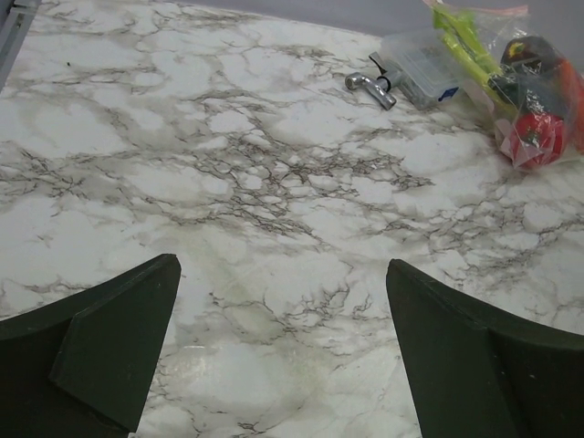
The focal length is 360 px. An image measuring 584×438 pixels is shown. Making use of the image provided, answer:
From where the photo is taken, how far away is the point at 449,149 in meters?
0.547

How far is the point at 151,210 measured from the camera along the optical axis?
385mm

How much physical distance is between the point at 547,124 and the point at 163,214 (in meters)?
0.539

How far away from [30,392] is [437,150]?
0.561 m

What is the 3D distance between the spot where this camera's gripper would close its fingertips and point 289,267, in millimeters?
242

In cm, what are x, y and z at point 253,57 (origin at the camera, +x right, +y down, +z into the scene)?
(-6.3, -25.4, 54.5)

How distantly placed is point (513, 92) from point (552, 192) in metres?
0.167

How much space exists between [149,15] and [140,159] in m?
0.276

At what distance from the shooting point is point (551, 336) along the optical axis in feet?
0.244

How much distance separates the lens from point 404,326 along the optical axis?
0.409 feet

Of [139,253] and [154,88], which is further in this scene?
[154,88]

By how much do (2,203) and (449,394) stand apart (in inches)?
16.78

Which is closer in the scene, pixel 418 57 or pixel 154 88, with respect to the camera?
pixel 154 88

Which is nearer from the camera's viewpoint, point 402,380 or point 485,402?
point 485,402

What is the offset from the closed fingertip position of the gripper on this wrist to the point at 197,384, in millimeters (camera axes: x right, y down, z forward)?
(-79, 124, 165)

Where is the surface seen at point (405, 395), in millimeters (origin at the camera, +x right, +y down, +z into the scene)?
(110, 170, 351)

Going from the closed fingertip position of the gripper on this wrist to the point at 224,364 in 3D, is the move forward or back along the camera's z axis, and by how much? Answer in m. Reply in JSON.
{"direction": "forward", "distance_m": 0.178}

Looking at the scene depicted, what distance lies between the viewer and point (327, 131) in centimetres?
50.4

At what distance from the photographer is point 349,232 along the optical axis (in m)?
0.429

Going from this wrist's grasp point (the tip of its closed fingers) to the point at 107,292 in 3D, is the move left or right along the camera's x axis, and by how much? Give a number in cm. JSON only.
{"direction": "left", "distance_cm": 4.6}

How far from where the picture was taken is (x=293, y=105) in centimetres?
51.4

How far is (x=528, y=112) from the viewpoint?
522 millimetres

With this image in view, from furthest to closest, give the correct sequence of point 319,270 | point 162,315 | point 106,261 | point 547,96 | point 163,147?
point 547,96 > point 163,147 > point 319,270 > point 106,261 > point 162,315

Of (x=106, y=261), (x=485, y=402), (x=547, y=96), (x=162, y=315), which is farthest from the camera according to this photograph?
(x=547, y=96)

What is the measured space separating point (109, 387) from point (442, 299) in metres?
0.093

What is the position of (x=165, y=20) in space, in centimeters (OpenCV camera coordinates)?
(-19.7, -31.1, 54.2)

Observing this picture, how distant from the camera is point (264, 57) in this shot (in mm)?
552
